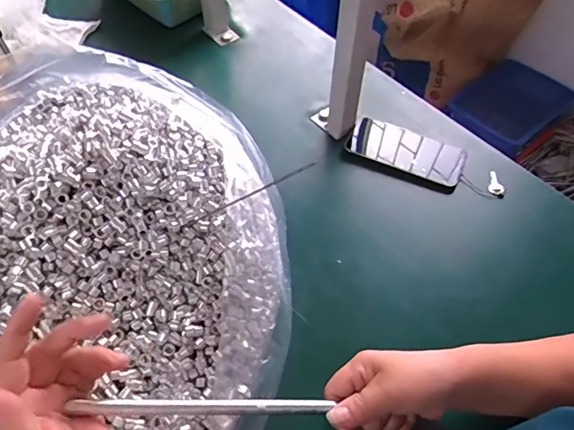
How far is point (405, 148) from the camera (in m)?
0.66
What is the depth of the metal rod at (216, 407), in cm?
37.5
